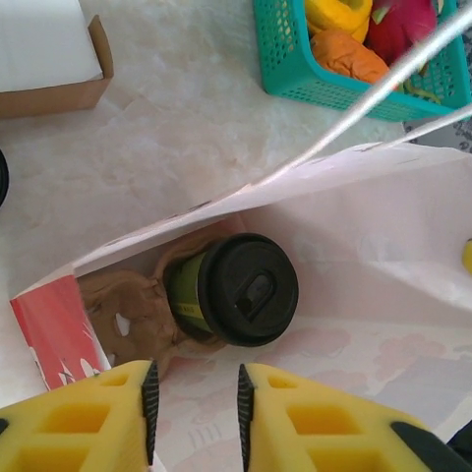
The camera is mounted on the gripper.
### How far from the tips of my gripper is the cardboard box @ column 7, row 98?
Approximately 29.1 centimeters

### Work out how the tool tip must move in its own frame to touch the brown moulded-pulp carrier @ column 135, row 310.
Left by 5.5 centimeters, down by 13.1 centimeters and forward by 20.6 centimeters

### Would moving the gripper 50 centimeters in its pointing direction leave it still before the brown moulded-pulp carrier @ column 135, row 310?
Nope

